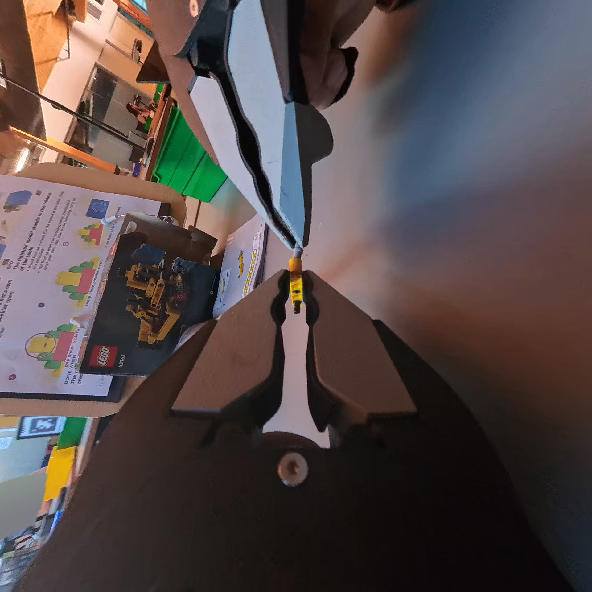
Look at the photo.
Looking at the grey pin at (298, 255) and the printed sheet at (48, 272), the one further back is the printed sheet.
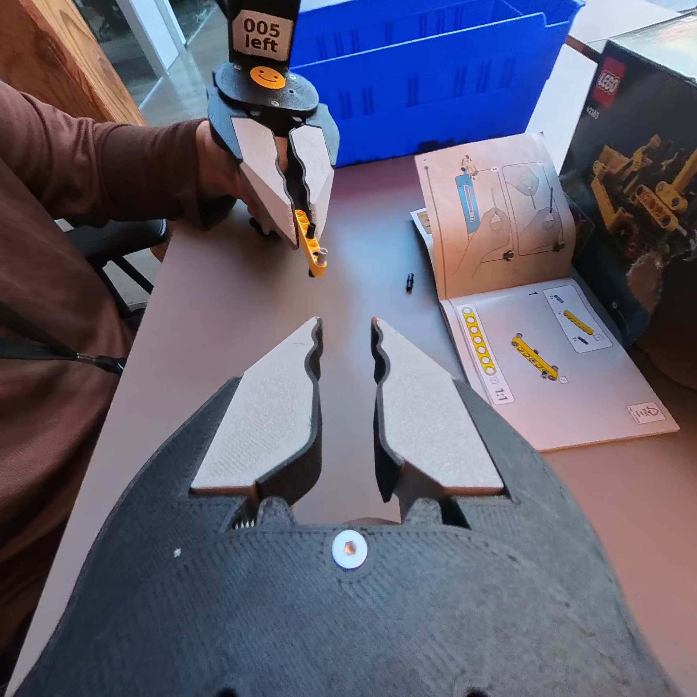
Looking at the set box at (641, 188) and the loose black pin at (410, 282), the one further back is the loose black pin.
